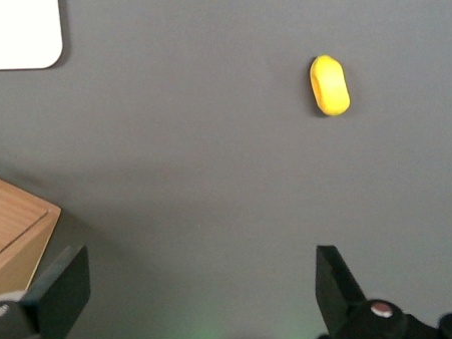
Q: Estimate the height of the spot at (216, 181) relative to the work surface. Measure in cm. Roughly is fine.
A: 0
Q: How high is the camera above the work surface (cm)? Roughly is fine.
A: 56
